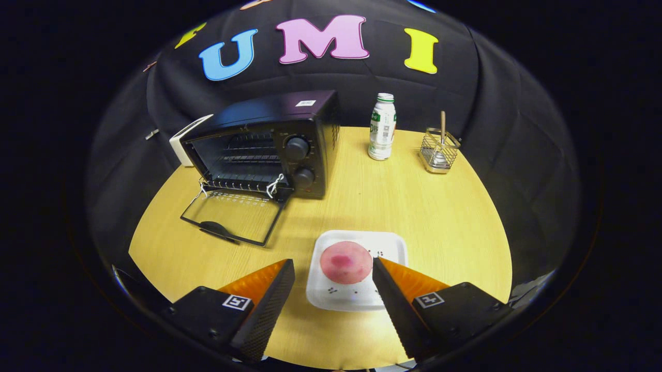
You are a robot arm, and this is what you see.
(1) Distance of the bottle at (382,126) from the lens? Spell it out.
Solution: three hundred sixty-nine millimetres
(2) Checking: how far is the yellow wooden counter at (414,206) from the bottle at (382,126)? Spell it out.
Solution: two hundred twenty-six millimetres
(3) Relative to the camera, is the round pink food at (346,261) nearer than the white tray at (362,300)? (yes/no)
Solution: no
(4) Now find how far the toaster oven at (269,144) is from the white tray at (362,300). Spell it out.
Solution: four hundred fifty-one millimetres
(5) How far off is the round pink food at (346,261) from the spot at pixel (354,117)? Spell it out.
Solution: six hundred sixty-four millimetres
(6) Guess how far the yellow wooden counter at (414,206) is from the lens. Spell it out.
Solution: three hundred twenty-two millimetres
(7) At what distance from the camera does the toaster oven at (269,144) appear? Spell it out.
Solution: four hundred fifteen millimetres
